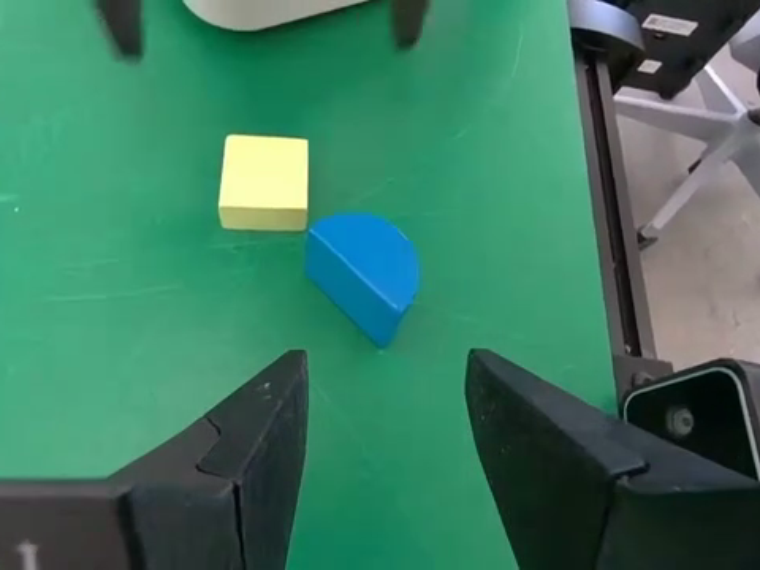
**In photo terms, if a rope tied to the yellow cube seen at x=263, y=181 is pulled rightwards, does the yellow cube seen at x=263, y=181 move away from the centre or toward the centre?
a. away from the centre
b. toward the centre**
b

**Discarding the one that sits higher in the picture, which of the blue half-round block seen at x=363, y=276 or the yellow cube seen at x=263, y=181 is kept?
a. the blue half-round block
b. the yellow cube**
a

